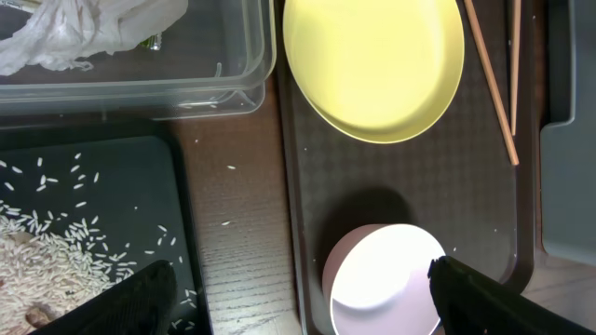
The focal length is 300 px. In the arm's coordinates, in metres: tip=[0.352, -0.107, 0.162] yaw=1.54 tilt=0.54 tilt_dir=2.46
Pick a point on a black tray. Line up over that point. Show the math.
Black tray: at (438, 181)
Going straight down, the gripper lands at: (231, 201)
Gap right in the image ≈ 0.216 m
Gap up in the image ≈ 0.013 m
Image right, in the arm's axes = (cos(yaw), sin(yaw)) = (cos(1.54), sin(1.54)) = (0.031, 1.000)
Image up, in the arm's axes = (-sin(yaw), cos(yaw)) = (-1.000, 0.031)
Move = gap right × image right + gap up × image up = 0.216 × (0.031, 1.000) + 0.013 × (-1.000, 0.031) = (-0.006, 0.216) m
Target = tip + move = (0.352, -0.107) + (-0.006, 0.216) = (0.346, 0.109) m
Length of the move = √((-0.006)² + 0.216²) = 0.216 m
Lined up already (within 0.02 m)? 0.216 ≥ 0.02, so no
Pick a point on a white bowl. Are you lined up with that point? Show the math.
White bowl: at (377, 264)
Going straight down, the gripper lands at: (231, 201)
Gap right in the image ≈ 0.132 m
Gap up in the image ≈ -0.063 m
Image right, in the arm's axes = (cos(yaw), sin(yaw)) = (cos(1.54), sin(1.54)) = (0.031, 1.000)
Image up, in the arm's axes = (-sin(yaw), cos(yaw)) = (-1.000, 0.031)
Move = gap right × image right + gap up × image up = 0.132 × (0.031, 1.000) + (-0.063) × (-1.000, 0.031) = (0.067, 0.130) m
Target = tip + move = (0.352, -0.107) + (0.067, 0.130) = (0.419, 0.023) m
Length of the move = √(0.067² + 0.130²) = 0.146 m
Lined up (within 0.02 m)? 0.146 ≥ 0.02, so no
